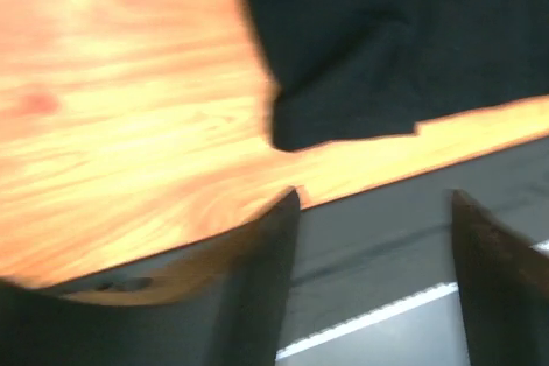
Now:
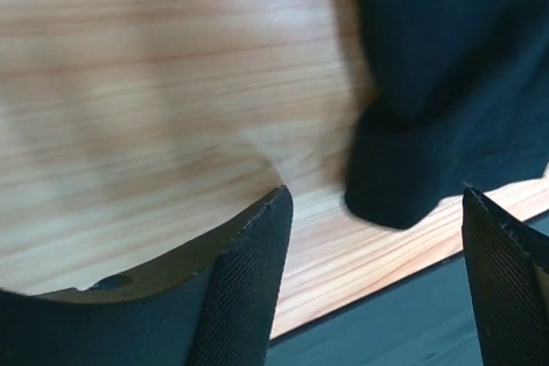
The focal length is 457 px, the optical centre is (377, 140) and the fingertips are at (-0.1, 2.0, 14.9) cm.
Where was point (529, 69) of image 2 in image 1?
[376, 67]
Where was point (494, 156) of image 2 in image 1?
[364, 118]
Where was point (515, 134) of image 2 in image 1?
[378, 105]
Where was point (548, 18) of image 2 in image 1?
[382, 37]
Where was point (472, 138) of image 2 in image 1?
[340, 107]
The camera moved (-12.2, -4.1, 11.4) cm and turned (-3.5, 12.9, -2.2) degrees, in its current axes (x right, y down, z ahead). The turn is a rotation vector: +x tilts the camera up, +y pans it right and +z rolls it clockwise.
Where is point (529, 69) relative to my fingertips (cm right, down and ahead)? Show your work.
Match in image 1: (376, 67)
Lens distortion: small
Corrected for the turn = (376, 67) rotated by (3.5, -12.9, 2.2) degrees = (274, 34)
Disparity in x = 274 - 529 = -255 px
Pixels from centre = 274 - 377 = -103 px
Depth = (focal length * move right - pixels from centre * move ahead) / disparity = (457 * (-12.2) - (-103) * 11.4) / (-255) = (-5575.4 - (-1174.2)) / (-255) = -4401.2 / (-255) = 17.3 cm
Right of the camera = (x - centre x) * depth / focal length = (529 - 377) * 17.3 / 457 = 5.8 cm
Down from the camera = (y - centre y) * depth / focal length = (69 - 140) * 17.3 / 457 = -2.7 cm
From the fingertips = (right, down, depth) - fingertips = (5.8, -2.7, 17.3) - (-0.1, 2.0, 14.9) = (5.9, -4.7, 2.4) cm
Would closing now pinch that exact spot? no
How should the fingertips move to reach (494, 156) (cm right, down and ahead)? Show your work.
Match in image 1: (364, 118)
Lens distortion: small
Corrected for the turn = (364, 118) rotated by (3.5, -12.9, 2.2) degrees = (260, 86)
Disparity in x = 260 - 494 = -234 px
Pixels from centre = 260 - 377 = -117 px
Depth = (focal length * move right - pixels from centre * move ahead) / disparity = (457 * (-12.2) - (-117) * 11.4) / (-234) = (-5575.4 - (-1333.8)) / (-234) = -4241.6 / (-234) = 18.1 cm
Right of the camera = (x - centre x) * depth / focal length = (494 - 377) * 18.1 / 457 = 4.6 cm
Down from the camera = (y - centre y) * depth / focal length = (156 - 140) * 18.1 / 457 = 0.6 cm
From the fingertips = (right, down, depth) - fingertips = (4.6, 0.6, 18.1) - (-0.1, 2.0, 14.9) = (4.7, -1.4, 3.2) cm
Would closing now pinch that exact spot? no
